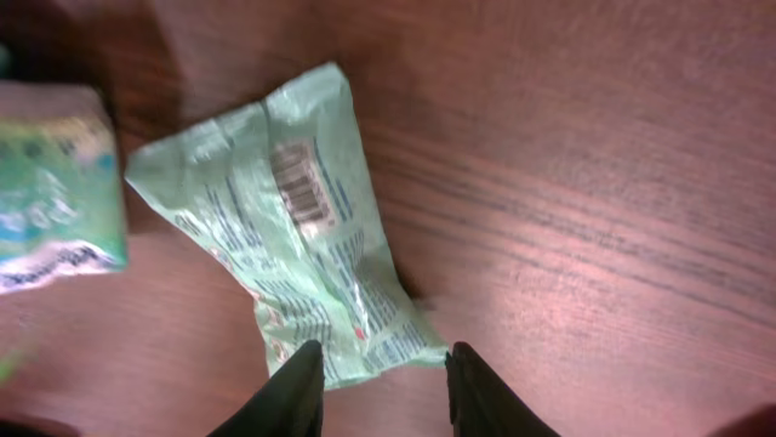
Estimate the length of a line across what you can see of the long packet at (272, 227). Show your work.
Actual span ~ 12.0 cm
Opposite edges: (230, 113), (333, 387)
Span in the image = sqrt((333 - 230)**2 + (387 - 113)**2) = 293 px
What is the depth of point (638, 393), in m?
0.197
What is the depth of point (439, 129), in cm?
13.2
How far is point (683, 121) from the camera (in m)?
0.120
